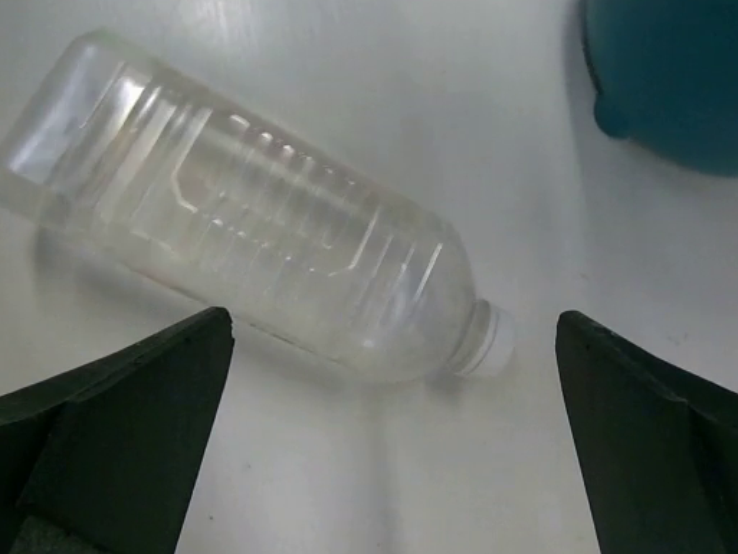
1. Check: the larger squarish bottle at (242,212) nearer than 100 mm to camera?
No
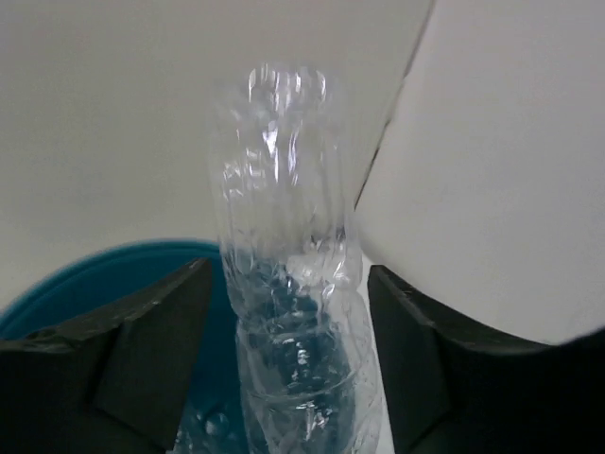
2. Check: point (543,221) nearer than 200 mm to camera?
No
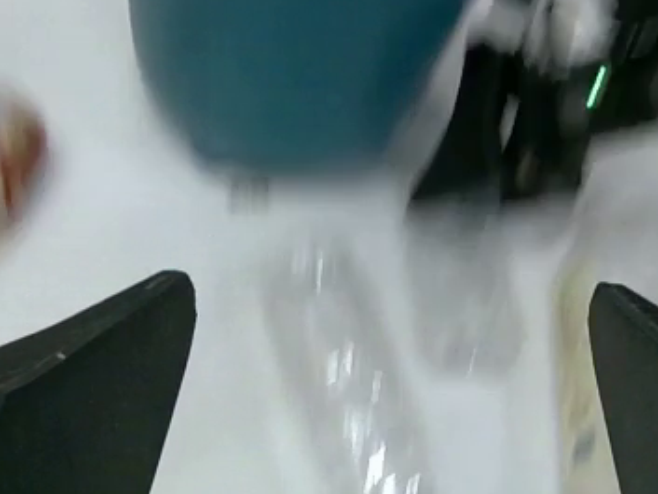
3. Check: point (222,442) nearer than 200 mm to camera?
No
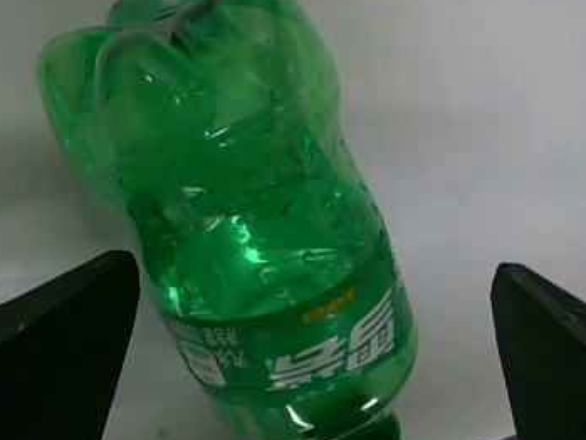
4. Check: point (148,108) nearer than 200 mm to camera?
Yes
